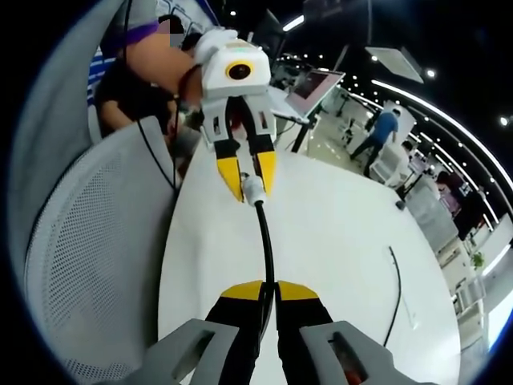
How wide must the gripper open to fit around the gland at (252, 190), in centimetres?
roughly 1.9 cm
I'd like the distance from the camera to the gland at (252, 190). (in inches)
roughly 6.2 in
